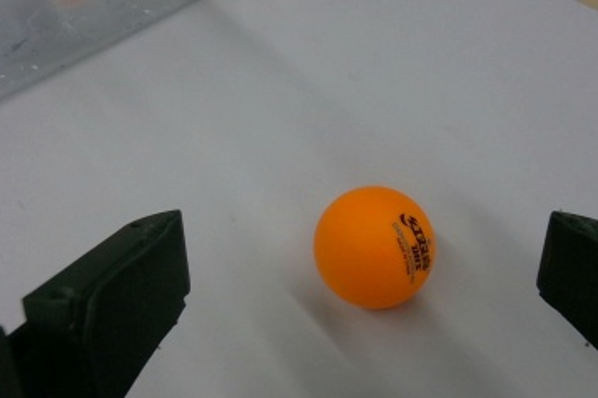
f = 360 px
How wide does the ball at (376, 246) measure?
37 millimeters

How far off is the ball at (376, 246) from whoever took this picture?
103 millimeters

